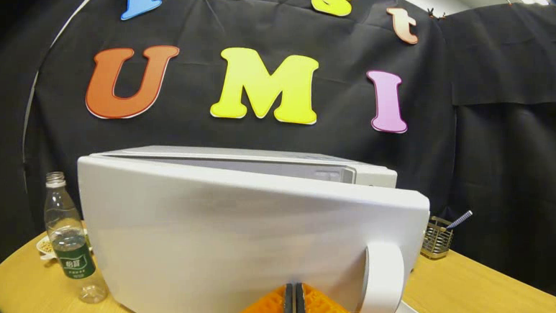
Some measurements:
less depth (the spot at 150,139 vs the spot at 260,218) = spot at 260,218
the spot at 483,166 depth estimate (m) = 0.745
camera range to the spot at 131,184 (m) = 0.151
